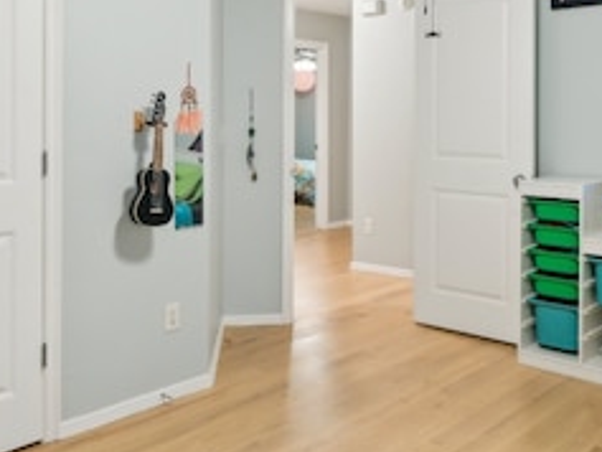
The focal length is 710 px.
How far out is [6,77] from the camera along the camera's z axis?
2.72m

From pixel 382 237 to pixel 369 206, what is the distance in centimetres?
28

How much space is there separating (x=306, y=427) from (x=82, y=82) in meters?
1.72

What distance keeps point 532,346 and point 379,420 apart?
1.17 metres

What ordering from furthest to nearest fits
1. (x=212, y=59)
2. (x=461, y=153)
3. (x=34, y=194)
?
(x=461, y=153)
(x=212, y=59)
(x=34, y=194)

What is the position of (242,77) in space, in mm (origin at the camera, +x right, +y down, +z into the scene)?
(-363, -954, 4413)

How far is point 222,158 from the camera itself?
4394 millimetres

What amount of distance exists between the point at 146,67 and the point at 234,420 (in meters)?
1.58

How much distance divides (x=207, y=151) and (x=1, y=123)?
982mm

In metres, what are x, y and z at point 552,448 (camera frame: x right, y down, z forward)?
(1.01, 0.86, 2.96)

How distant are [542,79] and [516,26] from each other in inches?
15.0

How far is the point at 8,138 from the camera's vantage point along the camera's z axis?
2769 mm

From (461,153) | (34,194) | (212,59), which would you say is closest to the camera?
(34,194)

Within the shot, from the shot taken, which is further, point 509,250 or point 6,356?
point 509,250

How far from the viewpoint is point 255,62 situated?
4413mm

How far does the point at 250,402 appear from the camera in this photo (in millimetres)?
3424

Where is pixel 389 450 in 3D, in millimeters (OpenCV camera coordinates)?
(358, 856, 2959)

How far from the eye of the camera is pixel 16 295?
289 cm

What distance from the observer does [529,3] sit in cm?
384

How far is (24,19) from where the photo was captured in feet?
8.93

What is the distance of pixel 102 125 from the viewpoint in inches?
119

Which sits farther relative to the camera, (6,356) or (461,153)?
(461,153)

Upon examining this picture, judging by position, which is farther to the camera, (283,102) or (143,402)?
(283,102)
